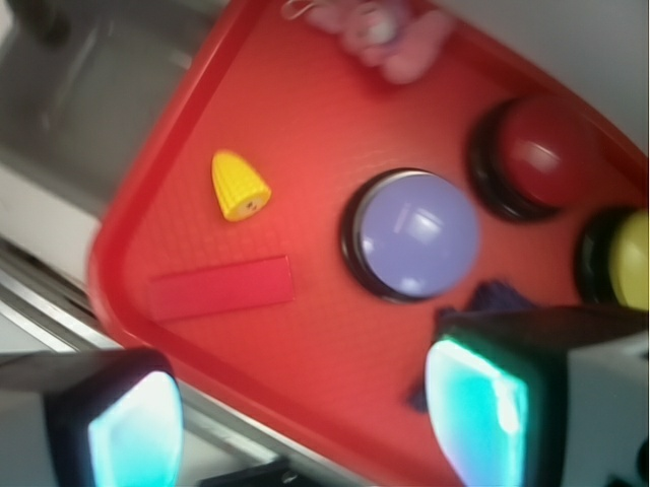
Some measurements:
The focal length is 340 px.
Point (119, 290) closer than 50 cm to the lens? Reply YES or NO.
Answer: YES
Work out how far point (139, 156) is from the camera's viewpoint. Use cm. Round it.
Answer: 20 cm
Distance of point (259, 127) from camera < 30 cm? Reply YES or NO.
Answer: YES
Now find how far point (385, 469) is from point (259, 127). Use cm. Round it.
Answer: 24 cm
Depth reading at point (385, 469) (cm)? Round it.
Answer: 21 cm
